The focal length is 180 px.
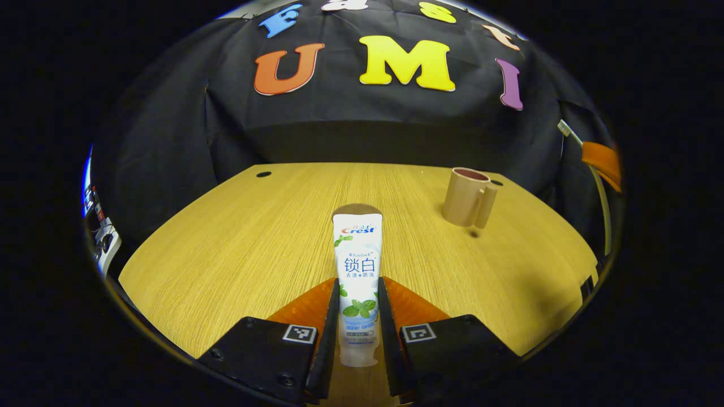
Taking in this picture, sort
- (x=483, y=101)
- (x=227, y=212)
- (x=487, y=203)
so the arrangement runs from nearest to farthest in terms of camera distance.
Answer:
(x=487, y=203) < (x=227, y=212) < (x=483, y=101)

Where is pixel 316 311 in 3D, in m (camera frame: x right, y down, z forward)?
(-0.026, 0.073, 0.092)

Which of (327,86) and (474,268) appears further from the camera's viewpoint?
(327,86)

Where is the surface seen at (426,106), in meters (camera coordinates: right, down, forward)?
(0.236, -0.394, 0.501)

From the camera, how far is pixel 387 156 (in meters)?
0.627

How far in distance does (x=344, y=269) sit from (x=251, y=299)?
0.136 metres

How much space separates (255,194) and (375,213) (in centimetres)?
39.4

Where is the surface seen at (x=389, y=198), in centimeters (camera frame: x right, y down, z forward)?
(6.9, -2.1, 39.2)

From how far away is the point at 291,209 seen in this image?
0.343 meters

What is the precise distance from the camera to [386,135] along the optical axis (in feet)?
1.894

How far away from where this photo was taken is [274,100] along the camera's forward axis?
49.3cm

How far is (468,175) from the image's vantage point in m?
0.306

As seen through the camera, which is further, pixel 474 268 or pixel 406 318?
pixel 474 268

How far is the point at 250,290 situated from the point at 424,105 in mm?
706

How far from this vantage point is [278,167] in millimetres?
610

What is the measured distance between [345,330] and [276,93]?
0.742 m

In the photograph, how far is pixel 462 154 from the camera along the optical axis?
1.937ft

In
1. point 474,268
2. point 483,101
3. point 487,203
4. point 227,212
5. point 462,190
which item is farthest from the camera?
point 483,101

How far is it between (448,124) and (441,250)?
54.3 cm

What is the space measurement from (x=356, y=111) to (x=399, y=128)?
6.36 inches

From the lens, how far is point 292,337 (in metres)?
0.056

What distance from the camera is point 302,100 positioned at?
0.504 m

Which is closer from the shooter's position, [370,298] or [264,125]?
[370,298]
